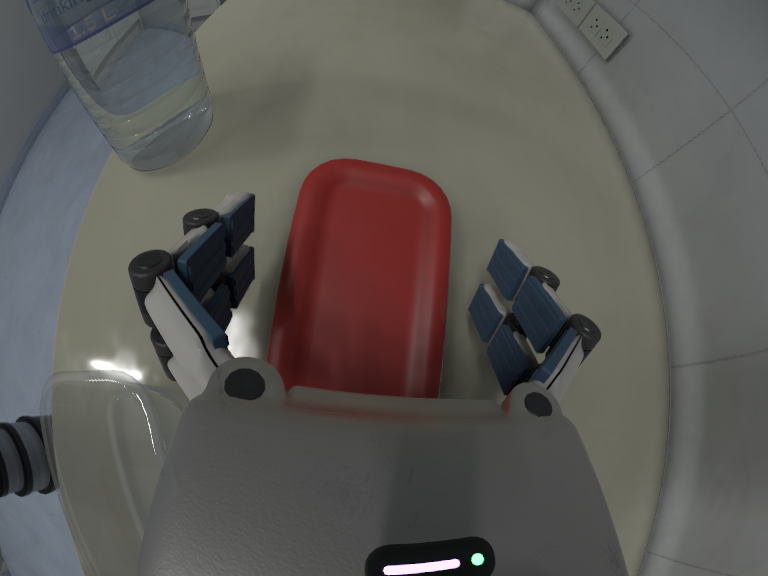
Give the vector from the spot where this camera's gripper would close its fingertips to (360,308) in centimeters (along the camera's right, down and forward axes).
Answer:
(-0.8, 2.7, 1.9)

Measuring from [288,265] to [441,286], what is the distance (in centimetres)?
8.8

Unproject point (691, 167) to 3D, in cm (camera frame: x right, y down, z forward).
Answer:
(36.4, -14.3, 20.1)

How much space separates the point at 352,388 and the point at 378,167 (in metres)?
0.136

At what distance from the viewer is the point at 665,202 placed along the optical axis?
0.817 feet

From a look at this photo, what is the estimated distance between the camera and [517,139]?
0.856 feet

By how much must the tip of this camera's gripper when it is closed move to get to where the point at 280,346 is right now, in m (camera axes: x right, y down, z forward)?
(-0.050, 0.046, 0.003)

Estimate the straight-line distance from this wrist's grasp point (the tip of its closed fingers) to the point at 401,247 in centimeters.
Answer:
3.6

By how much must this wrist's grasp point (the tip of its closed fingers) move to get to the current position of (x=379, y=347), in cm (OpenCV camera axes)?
(0.3, 4.8, 1.6)

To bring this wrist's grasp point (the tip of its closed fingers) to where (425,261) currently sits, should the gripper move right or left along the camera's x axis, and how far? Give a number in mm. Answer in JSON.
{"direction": "right", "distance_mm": 30}

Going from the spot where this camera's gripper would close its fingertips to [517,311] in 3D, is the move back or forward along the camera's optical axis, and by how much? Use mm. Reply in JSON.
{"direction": "back", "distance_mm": 27}

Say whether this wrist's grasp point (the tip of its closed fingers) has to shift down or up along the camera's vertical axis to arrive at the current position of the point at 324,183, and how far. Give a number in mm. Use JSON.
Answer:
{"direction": "up", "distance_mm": 49}

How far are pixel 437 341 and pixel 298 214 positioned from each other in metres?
0.108

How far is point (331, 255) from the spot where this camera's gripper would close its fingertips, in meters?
0.033

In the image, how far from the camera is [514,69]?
12.25 inches

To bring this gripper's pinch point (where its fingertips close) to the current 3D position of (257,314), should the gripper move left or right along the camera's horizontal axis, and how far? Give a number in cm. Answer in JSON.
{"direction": "left", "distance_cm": 7.1}

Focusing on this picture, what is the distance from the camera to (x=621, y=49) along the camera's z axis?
0.842 feet

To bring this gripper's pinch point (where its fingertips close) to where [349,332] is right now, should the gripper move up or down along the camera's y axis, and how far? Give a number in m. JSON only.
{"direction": "down", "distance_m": 0.040}

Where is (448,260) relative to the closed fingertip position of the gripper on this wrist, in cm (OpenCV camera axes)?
(4.4, -0.1, 3.1)

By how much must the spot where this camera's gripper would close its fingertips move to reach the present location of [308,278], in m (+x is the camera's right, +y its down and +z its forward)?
(-0.037, 0.010, 0.017)
